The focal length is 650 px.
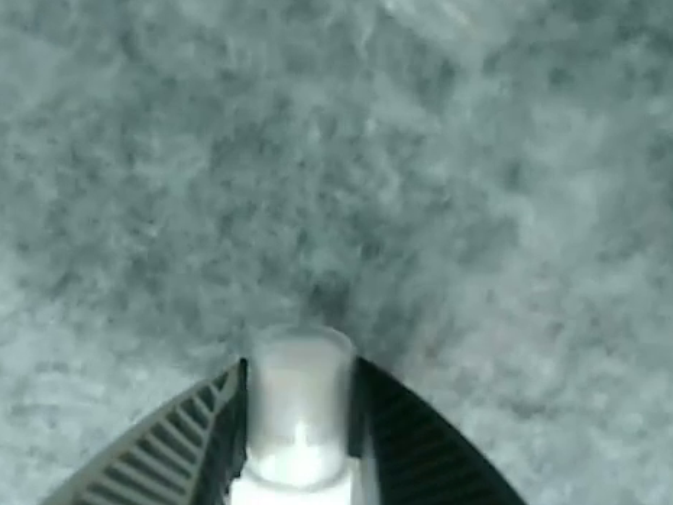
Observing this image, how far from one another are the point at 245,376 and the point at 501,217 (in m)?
0.06

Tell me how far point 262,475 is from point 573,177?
0.08 meters

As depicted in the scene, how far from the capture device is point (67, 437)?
160mm

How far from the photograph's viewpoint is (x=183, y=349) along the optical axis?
149mm

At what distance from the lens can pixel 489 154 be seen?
12.9cm

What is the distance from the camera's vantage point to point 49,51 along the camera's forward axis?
0.13m

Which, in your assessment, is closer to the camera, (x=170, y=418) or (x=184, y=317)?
(x=170, y=418)

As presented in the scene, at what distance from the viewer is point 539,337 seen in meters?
0.14

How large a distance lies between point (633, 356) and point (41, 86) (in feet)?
0.44

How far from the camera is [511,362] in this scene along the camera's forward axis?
14.3 centimetres

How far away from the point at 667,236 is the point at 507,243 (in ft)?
0.10

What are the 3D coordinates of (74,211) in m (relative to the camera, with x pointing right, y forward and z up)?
(-0.056, 0.140, 0.009)

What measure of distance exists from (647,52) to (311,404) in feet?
0.29

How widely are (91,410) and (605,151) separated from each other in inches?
5.05

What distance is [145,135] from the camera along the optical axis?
0.438 ft

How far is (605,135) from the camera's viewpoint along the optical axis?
0.13 meters

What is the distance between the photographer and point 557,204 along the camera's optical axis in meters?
0.13

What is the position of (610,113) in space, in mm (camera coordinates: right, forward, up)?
(51, 124, 26)

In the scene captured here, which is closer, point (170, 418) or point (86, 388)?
point (170, 418)

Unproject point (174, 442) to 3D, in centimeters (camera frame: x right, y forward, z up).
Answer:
(-2.5, 9.9, -2.9)
